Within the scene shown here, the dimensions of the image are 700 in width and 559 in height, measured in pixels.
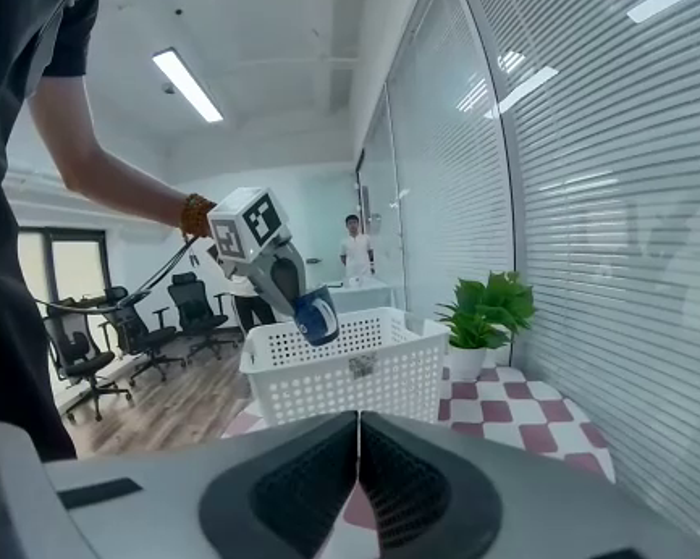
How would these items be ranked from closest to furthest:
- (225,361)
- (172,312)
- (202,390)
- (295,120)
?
(202,390) → (225,361) → (172,312) → (295,120)

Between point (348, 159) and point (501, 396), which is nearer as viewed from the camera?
point (501, 396)

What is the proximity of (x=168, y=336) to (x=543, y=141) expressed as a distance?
3.512 meters

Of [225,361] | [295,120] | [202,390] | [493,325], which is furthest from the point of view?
[295,120]

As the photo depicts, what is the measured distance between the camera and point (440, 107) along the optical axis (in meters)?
0.948

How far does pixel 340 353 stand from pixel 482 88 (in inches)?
37.28

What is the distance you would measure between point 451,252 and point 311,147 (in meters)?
3.382

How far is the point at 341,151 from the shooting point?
3.639 m

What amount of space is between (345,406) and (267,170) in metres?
3.947

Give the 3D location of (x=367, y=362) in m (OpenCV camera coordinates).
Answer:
(0.026, 0.125, 0.352)

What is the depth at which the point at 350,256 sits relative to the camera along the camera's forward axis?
333.0cm

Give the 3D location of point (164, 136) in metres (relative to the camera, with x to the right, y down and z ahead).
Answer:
(-2.915, -2.266, 3.062)

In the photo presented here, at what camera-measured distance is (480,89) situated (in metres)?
0.648

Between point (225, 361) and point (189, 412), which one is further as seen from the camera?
point (225, 361)

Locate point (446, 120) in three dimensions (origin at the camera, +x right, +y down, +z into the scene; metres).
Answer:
(0.410, -0.698, 0.921)

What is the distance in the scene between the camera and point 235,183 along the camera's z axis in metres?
3.540

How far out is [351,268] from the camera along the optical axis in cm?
331.6

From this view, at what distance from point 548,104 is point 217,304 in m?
4.047

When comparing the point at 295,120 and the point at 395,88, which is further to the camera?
the point at 295,120

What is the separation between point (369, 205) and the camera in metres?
2.925

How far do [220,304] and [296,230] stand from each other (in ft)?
5.079

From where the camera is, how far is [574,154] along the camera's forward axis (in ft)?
1.306

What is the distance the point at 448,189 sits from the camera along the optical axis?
39.68 inches
